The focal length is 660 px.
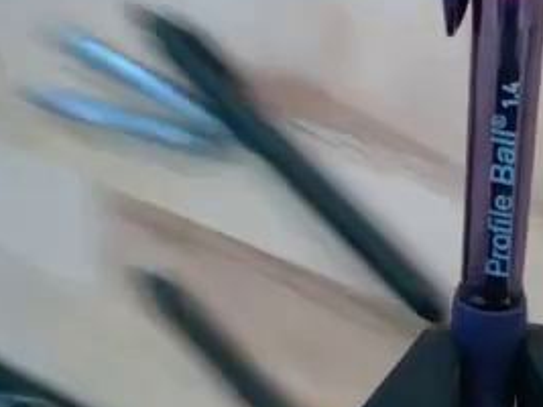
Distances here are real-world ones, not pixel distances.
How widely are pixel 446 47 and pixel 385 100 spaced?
23 millimetres

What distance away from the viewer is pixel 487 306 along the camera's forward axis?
0.089 metres

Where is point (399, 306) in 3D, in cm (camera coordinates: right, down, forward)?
(3.8, 3.0, 19.2)

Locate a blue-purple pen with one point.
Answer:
[493, 117]

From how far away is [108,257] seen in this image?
0.266m

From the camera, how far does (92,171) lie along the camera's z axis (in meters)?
0.270

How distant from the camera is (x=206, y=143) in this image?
0.229 m

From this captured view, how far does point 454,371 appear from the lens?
8.3 cm

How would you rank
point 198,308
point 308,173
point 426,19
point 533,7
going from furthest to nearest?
point 198,308
point 308,173
point 426,19
point 533,7

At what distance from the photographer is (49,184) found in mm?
289

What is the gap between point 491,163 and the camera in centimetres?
8.4

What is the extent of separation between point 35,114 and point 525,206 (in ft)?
0.792

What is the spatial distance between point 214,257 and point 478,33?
163 millimetres

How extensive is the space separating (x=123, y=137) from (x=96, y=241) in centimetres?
4.4

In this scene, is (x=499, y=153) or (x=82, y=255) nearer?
(x=499, y=153)

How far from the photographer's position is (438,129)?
180 mm

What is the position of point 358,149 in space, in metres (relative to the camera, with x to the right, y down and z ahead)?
(0.026, -0.016, 0.195)
